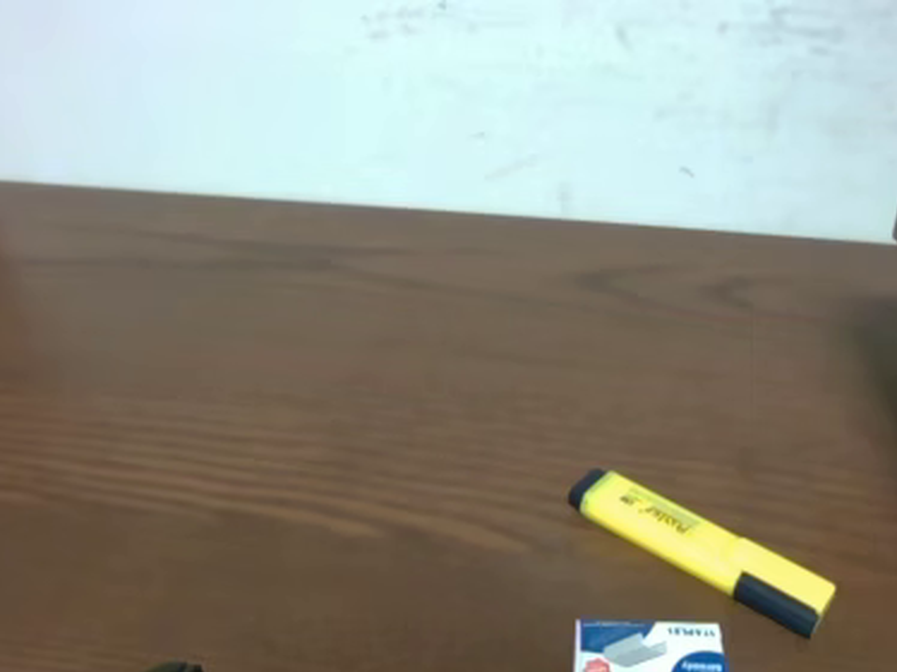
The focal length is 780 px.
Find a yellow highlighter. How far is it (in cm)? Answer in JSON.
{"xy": [766, 579], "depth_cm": 30.2}
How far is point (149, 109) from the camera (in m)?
0.592
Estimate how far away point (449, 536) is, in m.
0.336
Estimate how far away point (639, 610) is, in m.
0.307
